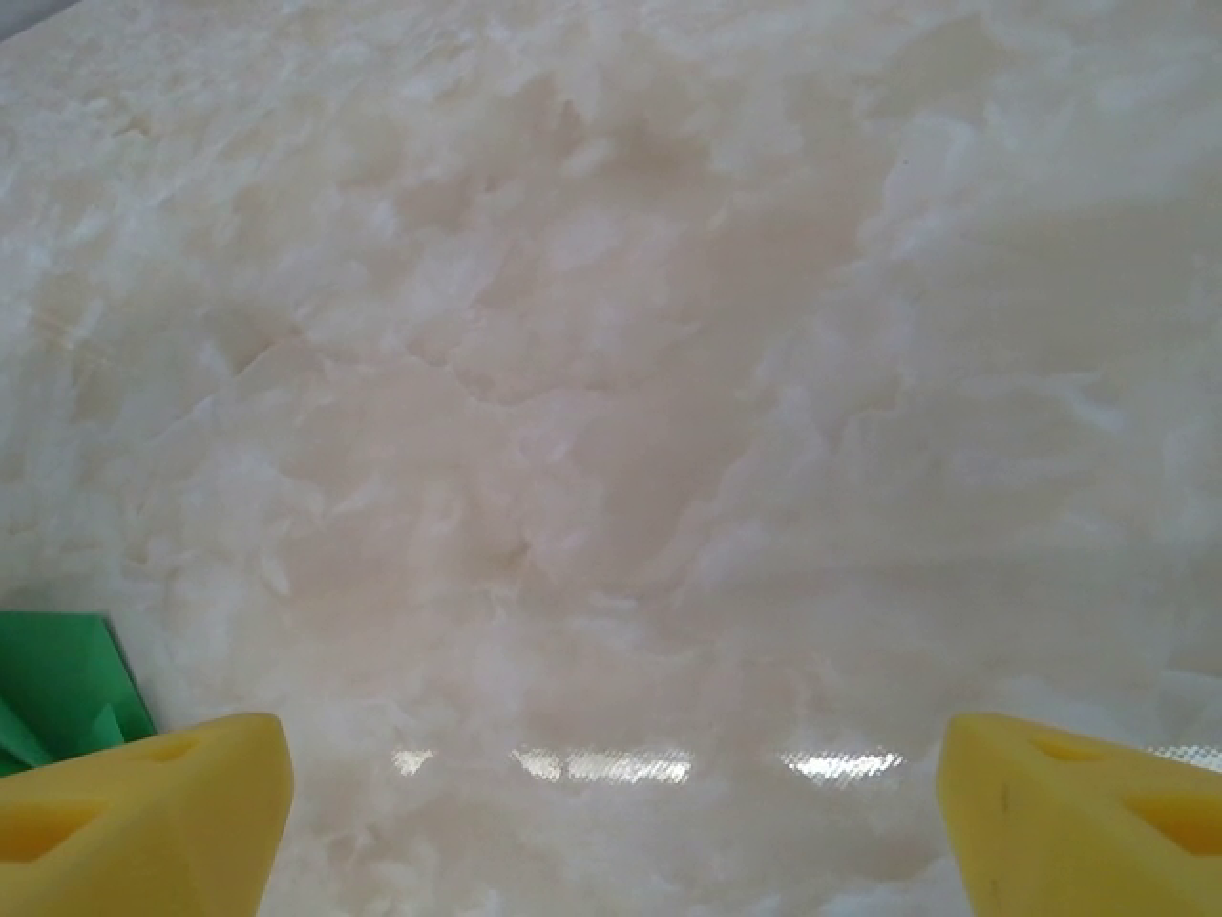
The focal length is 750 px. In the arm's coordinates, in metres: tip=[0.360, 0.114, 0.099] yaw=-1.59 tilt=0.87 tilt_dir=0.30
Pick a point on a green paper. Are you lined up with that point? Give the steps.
Green paper: at (69, 696)
Going straight down, the gripper lands at: (754, 749)
Offset right in the image ≈ -0.225 m
Offset up in the image ≈ 0.019 m
Image right, in the arm's axes = (cos(yaw), sin(yaw)) = (cos(-1.59), sin(-1.59)) = (-0.019, -1.000)
Image up, in the arm's axes = (-sin(yaw), cos(yaw)) = (1.000, -0.019)
Move = offset right × image right + offset up × image up = -0.225 × (-0.019, -1.000) + 0.019 × (1.000, -0.019) = (0.023, 0.225) m
Target = tip + move = (0.360, 0.114) + (0.023, 0.225) = (0.383, 0.339) m
Distance to move = √(0.023² + 0.225²) = 0.226 m
Lined up (within 0.02 m)? 0.226 ≥ 0.02, so no
